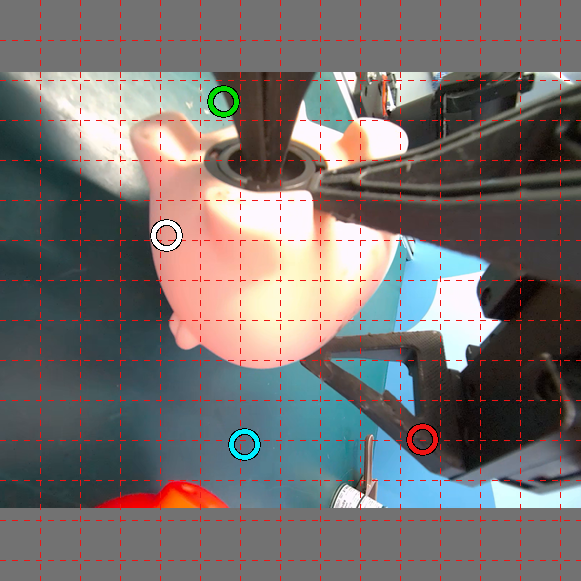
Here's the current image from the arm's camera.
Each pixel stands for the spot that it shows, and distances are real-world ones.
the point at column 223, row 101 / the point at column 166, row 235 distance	11cm.
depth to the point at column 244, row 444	19cm.
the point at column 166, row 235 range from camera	8cm.
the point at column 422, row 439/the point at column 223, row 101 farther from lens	The point at column 223, row 101.
